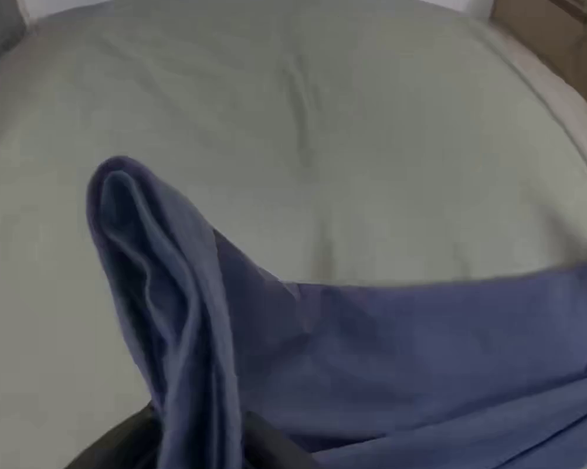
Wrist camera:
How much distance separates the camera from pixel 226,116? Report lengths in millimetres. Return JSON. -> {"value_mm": 321}
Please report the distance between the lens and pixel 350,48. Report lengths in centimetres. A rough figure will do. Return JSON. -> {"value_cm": 47}
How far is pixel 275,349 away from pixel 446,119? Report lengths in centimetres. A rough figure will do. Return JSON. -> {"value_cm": 35}
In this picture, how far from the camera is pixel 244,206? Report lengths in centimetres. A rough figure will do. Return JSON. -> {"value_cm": 25}
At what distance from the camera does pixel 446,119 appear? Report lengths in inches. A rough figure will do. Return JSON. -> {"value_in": 15}
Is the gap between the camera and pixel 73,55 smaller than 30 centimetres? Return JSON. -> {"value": false}
